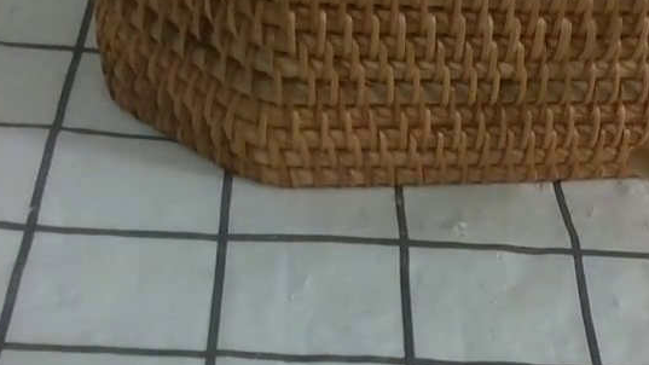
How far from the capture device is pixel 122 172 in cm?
30.2

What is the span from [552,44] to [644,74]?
3.0 cm

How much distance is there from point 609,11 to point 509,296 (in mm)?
76

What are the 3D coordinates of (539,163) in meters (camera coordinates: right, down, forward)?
(0.061, -0.005, 0.307)

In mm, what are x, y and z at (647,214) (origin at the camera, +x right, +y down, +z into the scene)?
(92, 9, 307)

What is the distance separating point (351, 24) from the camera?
0.268 m

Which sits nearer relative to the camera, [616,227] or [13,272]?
[13,272]

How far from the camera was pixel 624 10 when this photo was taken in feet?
0.903

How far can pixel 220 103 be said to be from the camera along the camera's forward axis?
0.947 feet

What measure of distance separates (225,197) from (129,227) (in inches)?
1.07

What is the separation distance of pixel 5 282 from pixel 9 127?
0.193 ft

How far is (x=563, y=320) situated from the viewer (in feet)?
0.897

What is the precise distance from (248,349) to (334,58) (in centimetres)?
7.5

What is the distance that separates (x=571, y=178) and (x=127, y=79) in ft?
0.421

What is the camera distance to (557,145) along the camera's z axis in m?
0.303

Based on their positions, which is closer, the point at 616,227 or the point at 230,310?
the point at 230,310

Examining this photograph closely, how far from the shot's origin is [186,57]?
0.949 feet

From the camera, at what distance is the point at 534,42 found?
279 millimetres

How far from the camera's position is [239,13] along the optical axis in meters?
0.268

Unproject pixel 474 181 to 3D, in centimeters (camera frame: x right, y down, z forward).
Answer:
(4.3, 0.0, 30.9)

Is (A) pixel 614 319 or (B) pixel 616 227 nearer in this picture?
(A) pixel 614 319
